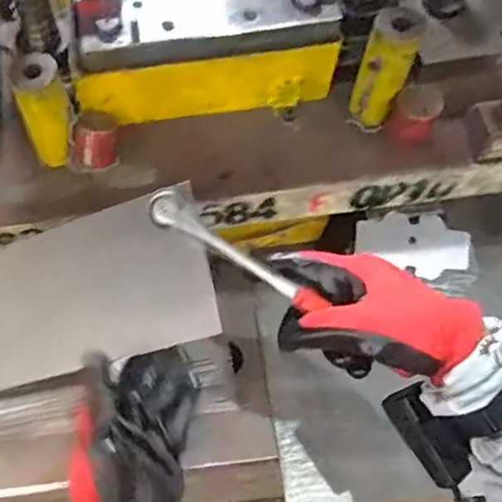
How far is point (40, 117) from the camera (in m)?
0.495
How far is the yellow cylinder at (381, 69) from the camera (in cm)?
51.8
